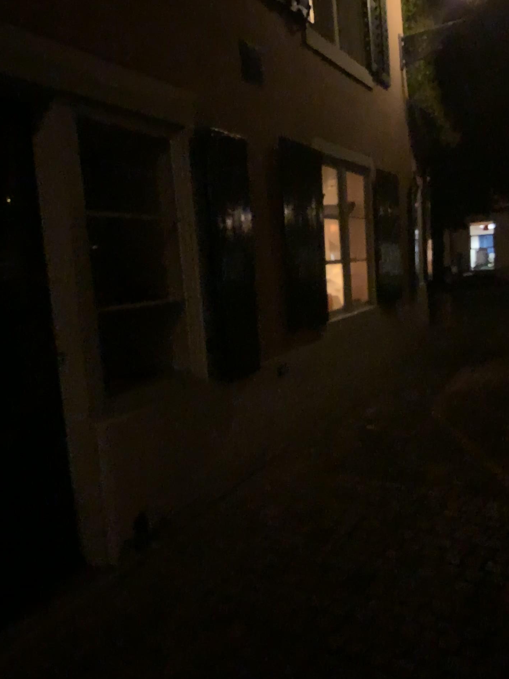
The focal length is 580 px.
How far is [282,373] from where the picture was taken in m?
4.41

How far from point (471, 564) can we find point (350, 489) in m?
0.97

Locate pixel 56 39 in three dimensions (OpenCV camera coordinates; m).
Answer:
(-0.87, -1.32, 2.53)

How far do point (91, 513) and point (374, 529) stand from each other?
1465mm

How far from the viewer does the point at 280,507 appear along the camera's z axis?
3409 millimetres

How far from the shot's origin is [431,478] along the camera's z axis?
3.68 m

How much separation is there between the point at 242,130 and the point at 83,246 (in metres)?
1.70

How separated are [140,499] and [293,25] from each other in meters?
4.05

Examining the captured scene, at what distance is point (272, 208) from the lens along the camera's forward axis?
4297 millimetres

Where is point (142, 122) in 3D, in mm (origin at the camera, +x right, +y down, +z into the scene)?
(-602, -1169, 3113)

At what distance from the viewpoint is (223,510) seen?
3.42m

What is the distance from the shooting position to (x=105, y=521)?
286 centimetres

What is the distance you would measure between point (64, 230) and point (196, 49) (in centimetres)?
155

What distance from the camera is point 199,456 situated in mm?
3452

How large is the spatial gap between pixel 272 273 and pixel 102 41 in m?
1.99

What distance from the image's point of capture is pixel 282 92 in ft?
15.0

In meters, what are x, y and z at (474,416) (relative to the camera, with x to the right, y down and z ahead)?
(1.78, 0.62, 4.73)

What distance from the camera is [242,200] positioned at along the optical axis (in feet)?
11.9
